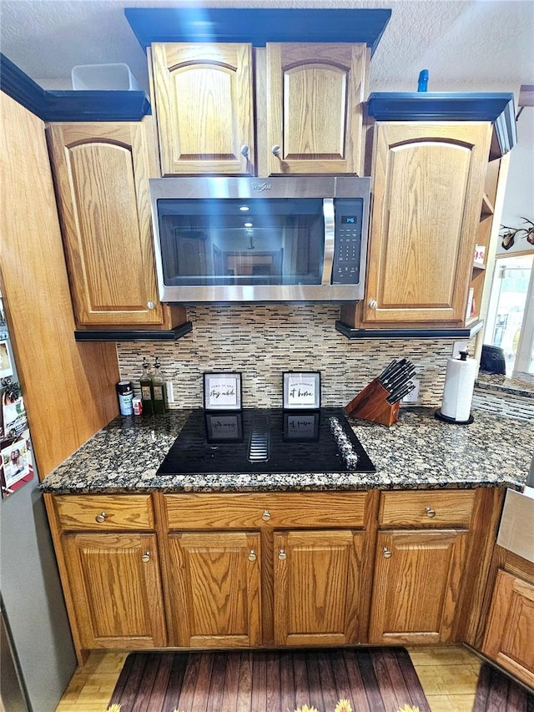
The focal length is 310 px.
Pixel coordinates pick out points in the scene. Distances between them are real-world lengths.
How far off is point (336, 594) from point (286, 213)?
1.51m

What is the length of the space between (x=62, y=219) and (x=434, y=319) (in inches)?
61.0

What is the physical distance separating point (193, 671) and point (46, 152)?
2.16m

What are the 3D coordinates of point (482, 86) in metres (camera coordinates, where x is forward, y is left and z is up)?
(1.47, -1.01, 1.27)

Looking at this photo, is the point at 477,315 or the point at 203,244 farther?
the point at 477,315

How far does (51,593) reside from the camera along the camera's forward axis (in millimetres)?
1167

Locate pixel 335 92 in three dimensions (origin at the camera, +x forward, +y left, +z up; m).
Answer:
(1.12, -0.24, 0.94)

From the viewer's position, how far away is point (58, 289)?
1215mm

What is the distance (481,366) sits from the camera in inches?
74.0

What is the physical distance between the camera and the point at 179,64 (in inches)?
42.9

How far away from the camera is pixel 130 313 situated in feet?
4.27

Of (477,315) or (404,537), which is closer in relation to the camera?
(404,537)

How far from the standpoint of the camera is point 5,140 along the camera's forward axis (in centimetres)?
99

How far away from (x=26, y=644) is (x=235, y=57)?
211cm

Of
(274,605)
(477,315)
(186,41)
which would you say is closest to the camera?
(186,41)

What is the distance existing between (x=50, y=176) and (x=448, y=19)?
1563 mm

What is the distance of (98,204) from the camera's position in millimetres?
1198

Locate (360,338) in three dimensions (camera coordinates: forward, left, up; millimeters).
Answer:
(1352, -405, 76)

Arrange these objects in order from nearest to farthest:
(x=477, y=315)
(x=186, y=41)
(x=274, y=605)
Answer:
(x=186, y=41) < (x=274, y=605) < (x=477, y=315)

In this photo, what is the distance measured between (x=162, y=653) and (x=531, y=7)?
290 centimetres

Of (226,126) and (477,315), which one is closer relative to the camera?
(226,126)

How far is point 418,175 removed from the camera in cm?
118

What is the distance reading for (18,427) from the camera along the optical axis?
1.02 m
